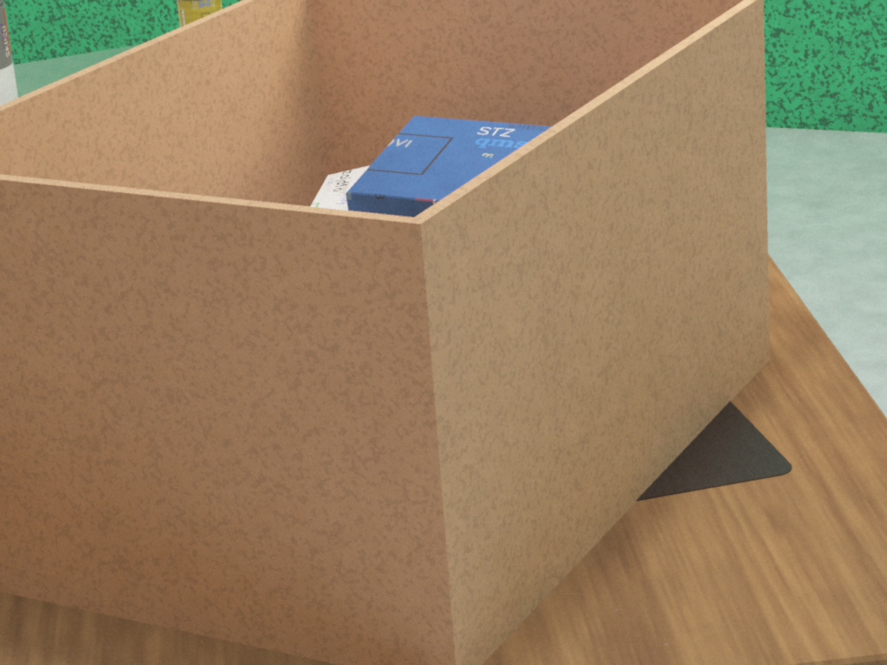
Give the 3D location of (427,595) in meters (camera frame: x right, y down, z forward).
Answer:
(-0.007, 0.116, 0.964)

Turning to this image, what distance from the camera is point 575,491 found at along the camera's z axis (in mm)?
1066

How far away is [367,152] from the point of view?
4.503 feet

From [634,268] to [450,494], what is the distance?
0.20 m

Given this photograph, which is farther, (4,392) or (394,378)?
(4,392)

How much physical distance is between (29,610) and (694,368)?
0.38 metres

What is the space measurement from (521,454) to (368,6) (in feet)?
1.39

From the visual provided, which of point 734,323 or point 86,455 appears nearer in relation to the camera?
point 86,455

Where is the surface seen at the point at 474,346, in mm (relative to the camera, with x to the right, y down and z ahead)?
(13, 6, 950)

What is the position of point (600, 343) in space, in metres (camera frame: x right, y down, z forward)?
(0.077, 0.005, 1.072)

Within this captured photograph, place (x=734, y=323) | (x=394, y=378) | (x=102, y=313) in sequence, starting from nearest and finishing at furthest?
(x=394, y=378)
(x=102, y=313)
(x=734, y=323)

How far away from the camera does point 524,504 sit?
3.330ft

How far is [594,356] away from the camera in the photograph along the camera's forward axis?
3.501 ft

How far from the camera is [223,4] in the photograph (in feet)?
15.41

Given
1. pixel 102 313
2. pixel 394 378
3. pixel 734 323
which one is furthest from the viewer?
pixel 734 323

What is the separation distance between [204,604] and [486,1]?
440 mm

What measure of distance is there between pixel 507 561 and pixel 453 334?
0.428 ft

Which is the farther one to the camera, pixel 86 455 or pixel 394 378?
pixel 86 455

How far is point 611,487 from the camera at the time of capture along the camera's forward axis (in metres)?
1.11

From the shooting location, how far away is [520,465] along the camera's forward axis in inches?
39.60

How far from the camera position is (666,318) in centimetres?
114.5

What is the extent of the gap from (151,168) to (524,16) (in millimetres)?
239

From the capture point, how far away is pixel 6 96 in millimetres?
2150
